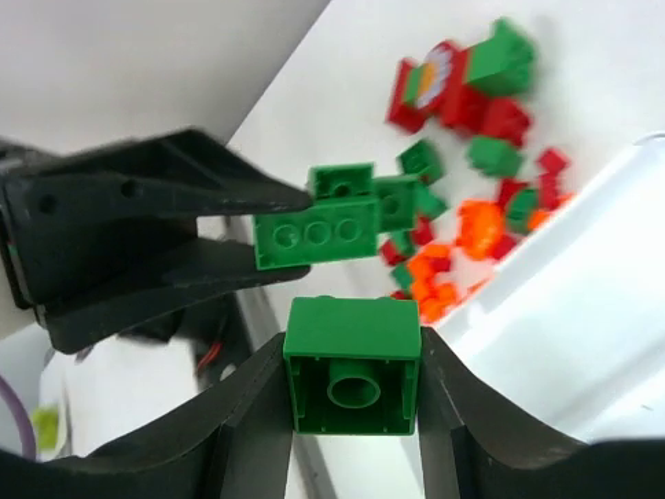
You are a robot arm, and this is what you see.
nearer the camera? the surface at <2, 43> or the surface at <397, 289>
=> Closer: the surface at <397, 289>
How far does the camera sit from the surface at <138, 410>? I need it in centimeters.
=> I'd say 77.6 cm.
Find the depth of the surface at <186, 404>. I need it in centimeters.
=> Around 9.5 cm.
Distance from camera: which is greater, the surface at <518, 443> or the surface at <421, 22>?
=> That would be the surface at <421, 22>.
